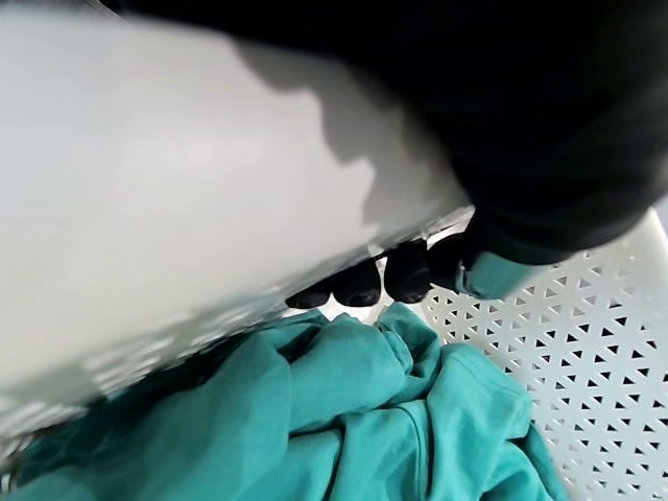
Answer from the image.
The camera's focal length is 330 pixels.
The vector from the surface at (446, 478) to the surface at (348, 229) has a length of 10.8 cm.
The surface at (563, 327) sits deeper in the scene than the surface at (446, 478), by 8.6 cm.
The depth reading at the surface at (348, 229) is 6.9 cm.
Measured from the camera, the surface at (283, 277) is 6.9 cm away.
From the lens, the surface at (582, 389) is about 20.2 cm away.
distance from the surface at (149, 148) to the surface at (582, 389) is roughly 25.3 cm
